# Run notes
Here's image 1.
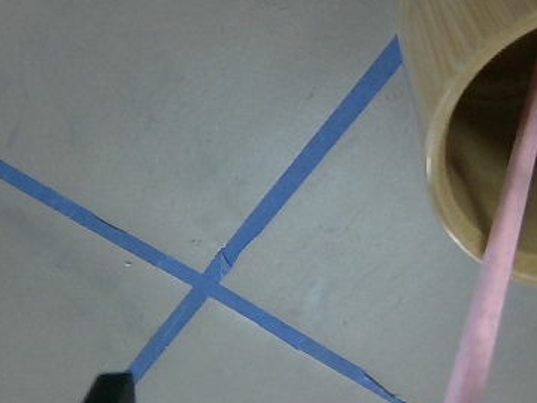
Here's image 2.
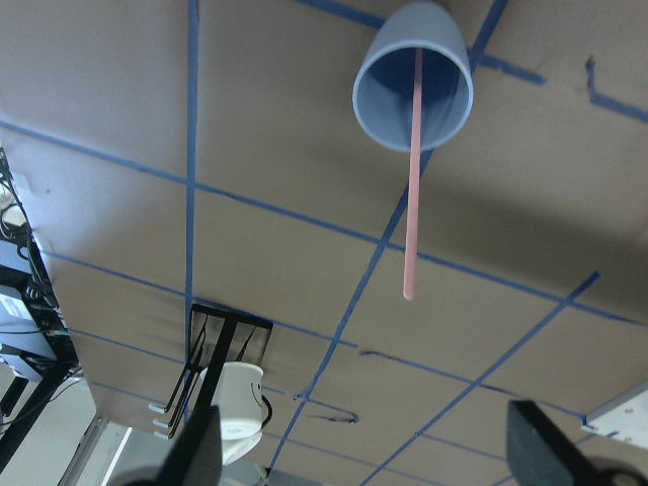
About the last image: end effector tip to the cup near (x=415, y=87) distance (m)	0.26
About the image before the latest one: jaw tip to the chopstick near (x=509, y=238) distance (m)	0.06
